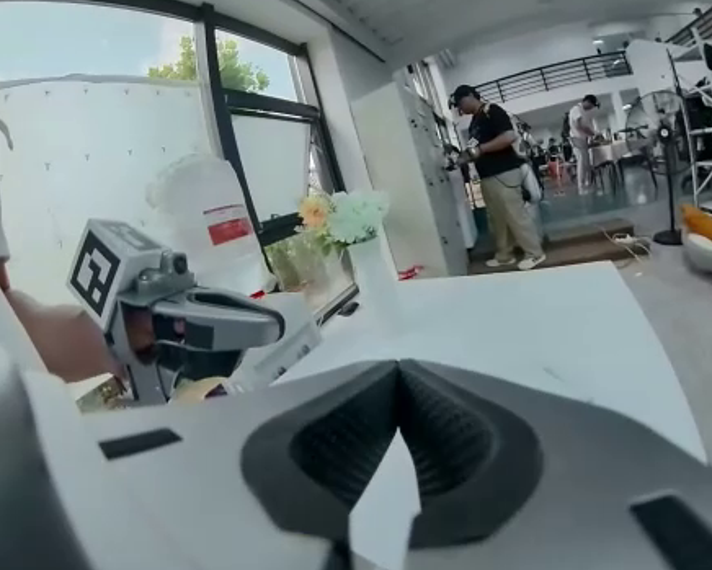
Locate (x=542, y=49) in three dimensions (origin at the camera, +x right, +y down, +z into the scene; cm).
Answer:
(538.4, -681.2, 387.9)

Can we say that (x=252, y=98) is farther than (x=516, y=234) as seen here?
No

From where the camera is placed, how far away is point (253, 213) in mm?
1331

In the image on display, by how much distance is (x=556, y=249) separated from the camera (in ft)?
6.438

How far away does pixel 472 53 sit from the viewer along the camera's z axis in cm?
504.4

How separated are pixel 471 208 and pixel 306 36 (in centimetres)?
249.0

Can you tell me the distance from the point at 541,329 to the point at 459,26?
3.189 meters

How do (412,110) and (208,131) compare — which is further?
(412,110)

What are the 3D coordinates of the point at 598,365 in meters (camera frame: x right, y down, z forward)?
(0.358, 0.143, 0.270)

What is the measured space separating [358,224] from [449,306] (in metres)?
0.351

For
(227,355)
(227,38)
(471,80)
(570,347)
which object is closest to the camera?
(227,355)

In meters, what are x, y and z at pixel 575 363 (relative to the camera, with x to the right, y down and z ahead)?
(0.337, 0.142, 0.300)

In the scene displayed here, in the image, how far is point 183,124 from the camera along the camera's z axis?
101.0 centimetres

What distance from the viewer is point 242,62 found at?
4.119ft

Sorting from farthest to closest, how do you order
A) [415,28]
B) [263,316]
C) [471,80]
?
[471,80] > [415,28] > [263,316]

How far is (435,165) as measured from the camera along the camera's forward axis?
1.782 meters

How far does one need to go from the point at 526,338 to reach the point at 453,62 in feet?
30.303

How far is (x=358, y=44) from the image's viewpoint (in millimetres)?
1762

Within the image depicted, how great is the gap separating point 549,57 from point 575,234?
725.7 cm

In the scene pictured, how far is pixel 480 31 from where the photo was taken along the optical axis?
5.184ft

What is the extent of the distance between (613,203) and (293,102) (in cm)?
401.1

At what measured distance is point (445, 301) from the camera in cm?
66.9

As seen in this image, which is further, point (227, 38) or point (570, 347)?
point (227, 38)
